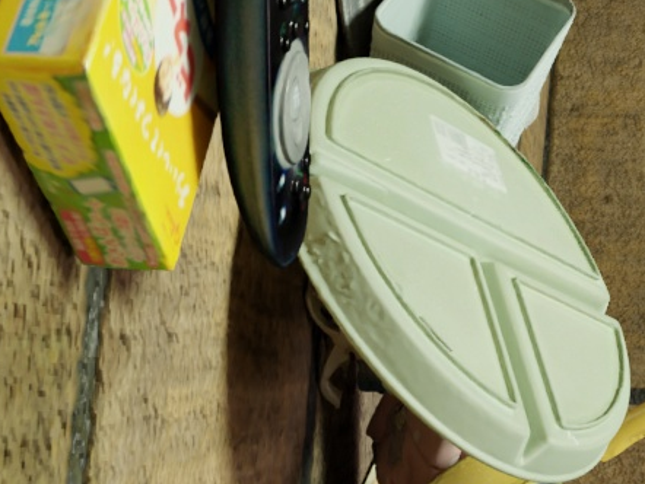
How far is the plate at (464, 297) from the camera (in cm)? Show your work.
Edge pixels: (320, 72), (588, 473)
Real size: about 22.6 cm
Apparent size = sqrt((588 - 320)^2 + (473 - 72)^2) = 482 px
Focal length: about 1340 px
Distance from the camera = focal length * real size / apparent size = 1340 * 22.6 / 482 = 62.8 cm
